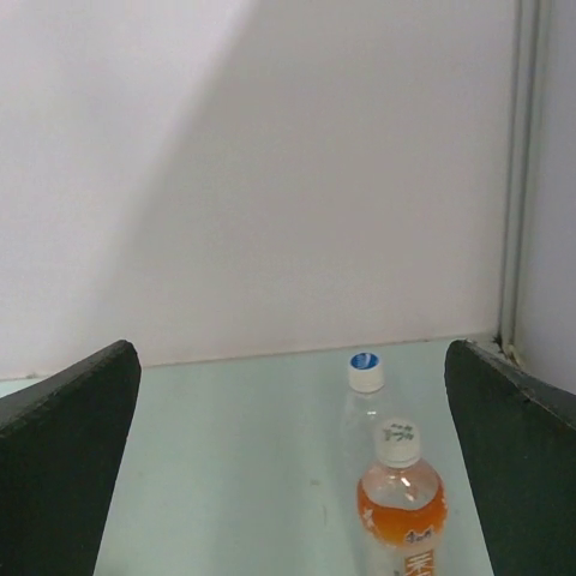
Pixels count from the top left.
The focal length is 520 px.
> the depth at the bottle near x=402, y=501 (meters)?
Depth: 0.338 meters.
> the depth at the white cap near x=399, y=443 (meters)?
Depth: 0.333 meters.
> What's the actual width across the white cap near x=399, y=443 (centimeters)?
Around 2.9 centimeters across.
